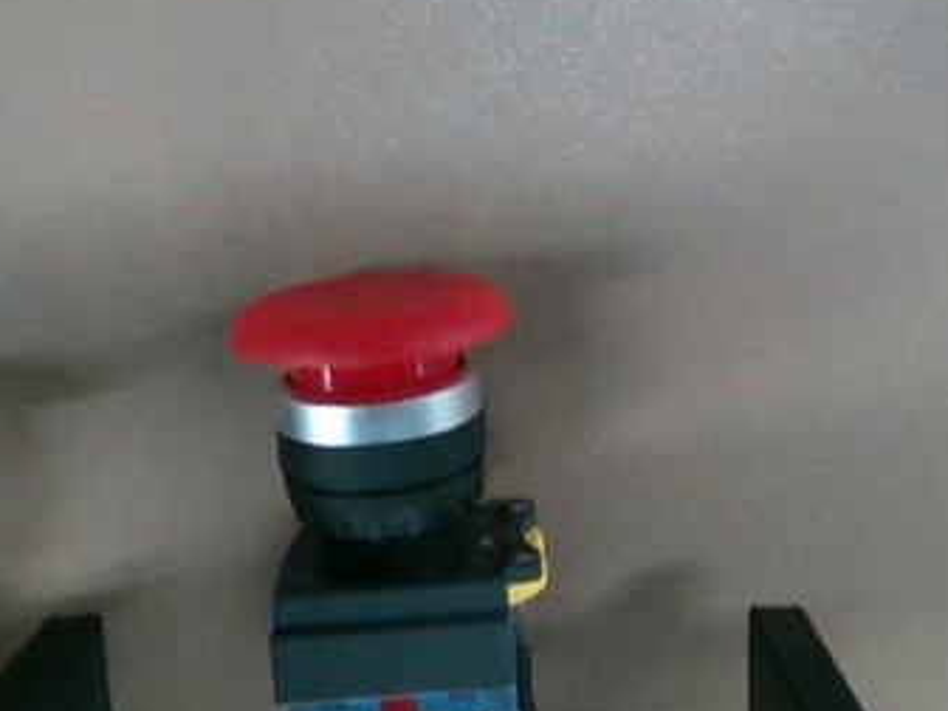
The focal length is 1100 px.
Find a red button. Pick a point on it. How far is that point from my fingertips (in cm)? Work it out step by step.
Where the fingertips would meet: at (428, 630), depth ≈ 16.4 cm
Red button: at (371, 334), depth ≈ 15.1 cm
Forward = object depth − fingertip depth = 15.1 − 16.4 = -1.3 cm
Right of the fingertips ≈ -0.7 cm
Down from the fingertips ≈ -4.6 cm
Total distance = √(forward² + right² + down²) = √((-1.3)² + (-0.7)² + (-4.6)²) = 4.8 cm
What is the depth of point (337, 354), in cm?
14.9
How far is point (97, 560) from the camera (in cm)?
17.6
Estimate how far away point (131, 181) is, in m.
0.170
